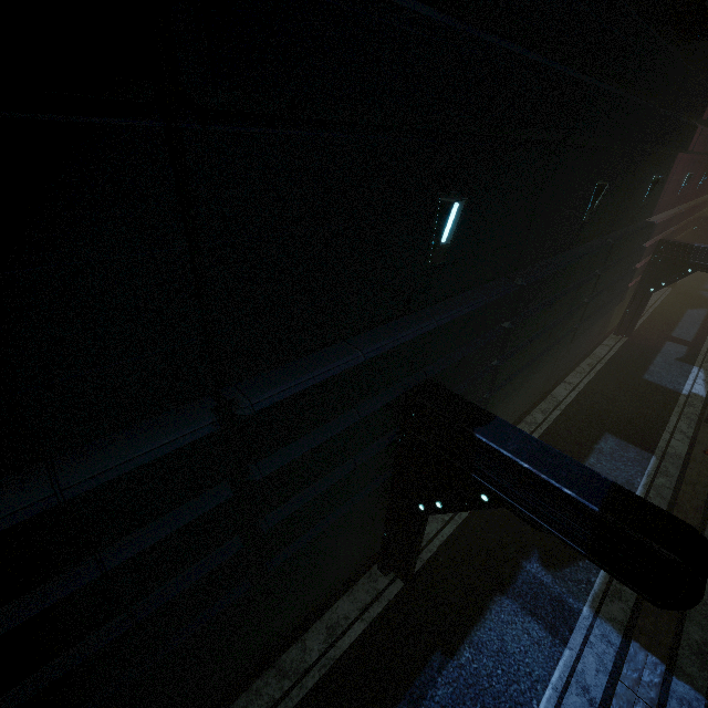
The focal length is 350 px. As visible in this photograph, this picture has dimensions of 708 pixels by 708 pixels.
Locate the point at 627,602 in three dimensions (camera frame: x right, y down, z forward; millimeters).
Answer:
(5861, 5317, 7578)

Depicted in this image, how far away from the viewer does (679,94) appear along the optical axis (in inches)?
345

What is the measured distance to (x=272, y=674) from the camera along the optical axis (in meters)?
6.25

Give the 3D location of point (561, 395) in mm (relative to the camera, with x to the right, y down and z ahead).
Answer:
(8080, 1616, 13789)

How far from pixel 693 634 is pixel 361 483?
7.74 m

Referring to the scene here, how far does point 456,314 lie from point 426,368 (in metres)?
0.99

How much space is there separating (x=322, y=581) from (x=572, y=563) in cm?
588

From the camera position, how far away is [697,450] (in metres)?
11.5

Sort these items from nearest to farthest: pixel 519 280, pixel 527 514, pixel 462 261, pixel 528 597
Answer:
pixel 527 514 → pixel 462 261 → pixel 519 280 → pixel 528 597

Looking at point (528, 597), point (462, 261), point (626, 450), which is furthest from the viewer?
point (626, 450)

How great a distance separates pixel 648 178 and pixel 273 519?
1427 centimetres

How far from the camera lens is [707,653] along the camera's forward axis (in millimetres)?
6855

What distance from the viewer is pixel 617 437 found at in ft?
39.1

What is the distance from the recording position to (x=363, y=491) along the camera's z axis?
595cm

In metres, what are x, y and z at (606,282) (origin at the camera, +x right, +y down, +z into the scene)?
(8.68, -2.45, 12.16)

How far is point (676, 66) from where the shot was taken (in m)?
7.73

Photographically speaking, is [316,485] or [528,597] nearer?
[316,485]

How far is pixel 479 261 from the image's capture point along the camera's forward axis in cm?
571

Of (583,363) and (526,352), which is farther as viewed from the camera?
(583,363)

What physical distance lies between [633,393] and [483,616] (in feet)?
38.2

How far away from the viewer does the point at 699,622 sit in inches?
288

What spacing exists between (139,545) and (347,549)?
466cm

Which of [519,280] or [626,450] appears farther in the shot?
[626,450]
